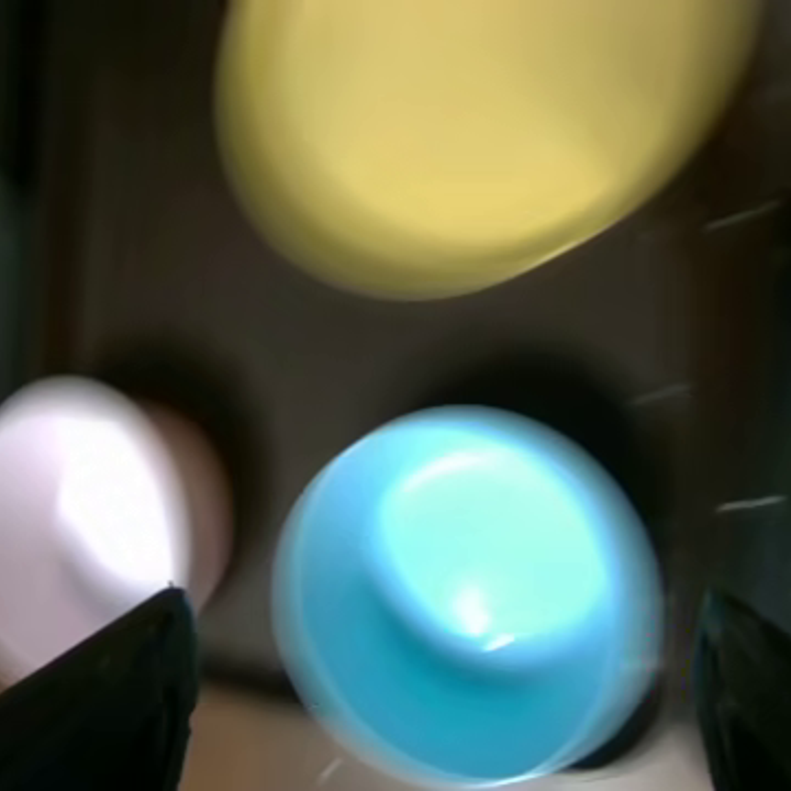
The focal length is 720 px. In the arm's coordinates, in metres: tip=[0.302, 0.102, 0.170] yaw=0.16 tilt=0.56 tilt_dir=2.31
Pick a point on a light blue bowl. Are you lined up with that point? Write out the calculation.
Light blue bowl: at (466, 574)
Spot straight below the gripper: (593, 504)
Gap right in the picture ≈ -0.048 m
Gap up in the picture ≈ -0.030 m
Picture right, in the arm's axes = (cos(yaw), sin(yaw)) = (cos(0.16), sin(0.16)) = (0.987, 0.159)
Picture up, in the arm's axes = (-sin(yaw), cos(yaw)) = (-0.159, 0.987)
Move = gap right × picture right + gap up × picture up = -0.048 × (0.987, 0.159) + (-0.030) × (-0.159, 0.987) = (-0.043, -0.037) m
Target = tip + move = (0.302, 0.102) + (-0.043, -0.037) = (0.259, 0.065) m
Length of the move = √((-0.043)² + (-0.037)²) = 0.057 m
Lined up (within 0.02 m)? 0.057 ≥ 0.02, so no
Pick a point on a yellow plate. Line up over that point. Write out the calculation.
Yellow plate: at (451, 130)
Spot straight below the gripper: (593, 504)
Gap right in the picture ≈ -0.055 m
Gap up in the picture ≈ 0.144 m
Picture right, in the arm's axes = (cos(yaw), sin(yaw)) = (cos(0.16), sin(0.16)) = (0.987, 0.159)
Picture up, in the arm's axes = (-sin(yaw), cos(yaw)) = (-0.159, 0.987)
Move = gap right × picture right + gap up × picture up = -0.055 × (0.987, 0.159) + 0.144 × (-0.159, 0.987) = (-0.077, 0.133) m
Target = tip + move = (0.302, 0.102) + (-0.077, 0.133) = (0.225, 0.235) m
Length of the move = √((-0.077)² + 0.133²) = 0.154 m
Lined up before the move (within 0.02 m)? 0.154 ≥ 0.02, so no
